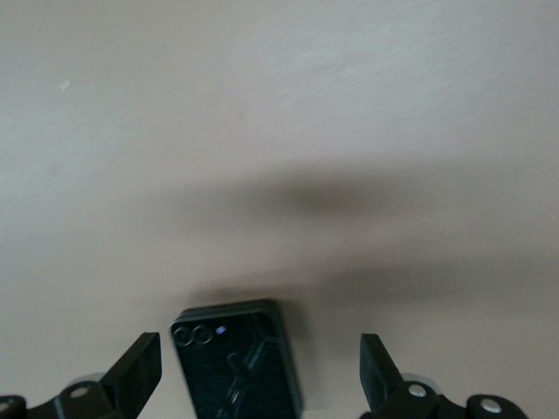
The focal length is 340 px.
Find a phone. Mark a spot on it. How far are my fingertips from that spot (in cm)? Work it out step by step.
Where the fingertips would meet: at (260, 341), depth: about 16.4 cm
Phone: at (231, 346), depth: about 20.9 cm
Forward = object depth - fingertip depth = 20.9 - 16.4 = 4.5 cm
Right of the fingertips: about -2.1 cm
Down from the fingertips: about 2.1 cm
Straight-line distance = sqrt(forward^2 + right^2 + down^2) = sqrt(4.5^2 + (-2.1)^2 + 2.1^2) = 5.4 cm
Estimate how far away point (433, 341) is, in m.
0.20
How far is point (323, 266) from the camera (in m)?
0.20
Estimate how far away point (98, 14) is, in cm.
18.7
